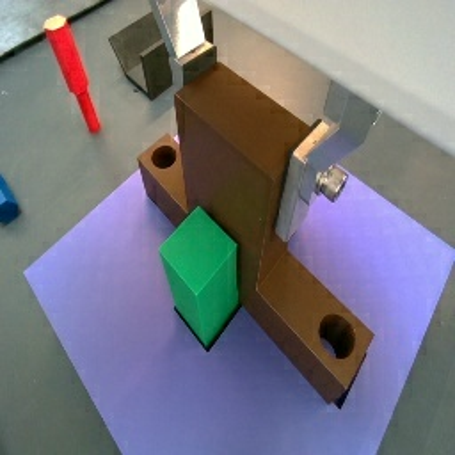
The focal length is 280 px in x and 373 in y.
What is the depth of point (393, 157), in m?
0.320
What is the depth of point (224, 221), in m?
0.159
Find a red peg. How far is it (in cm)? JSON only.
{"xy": [59, 34], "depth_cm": 27.3}
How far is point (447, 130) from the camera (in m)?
0.057
